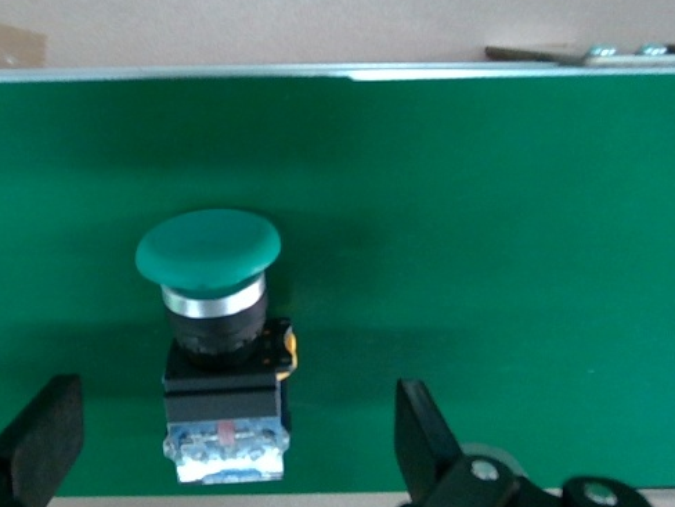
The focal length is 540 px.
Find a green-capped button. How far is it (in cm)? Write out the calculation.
Position in the image: (206, 251)
Endpoints: (137, 252), (278, 252)
Size in the image = 278 − 137 = 141 px
Actual size ≈ 3.8 cm
Depth = focal length × actual size ÷ size in the image = 540 × 3.8 ÷ 141 = 14.6 cm
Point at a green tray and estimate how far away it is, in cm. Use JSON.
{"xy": [501, 233], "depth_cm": 16.0}
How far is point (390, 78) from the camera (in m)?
0.145
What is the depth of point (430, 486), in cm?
11.4
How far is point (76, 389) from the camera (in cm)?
14.7
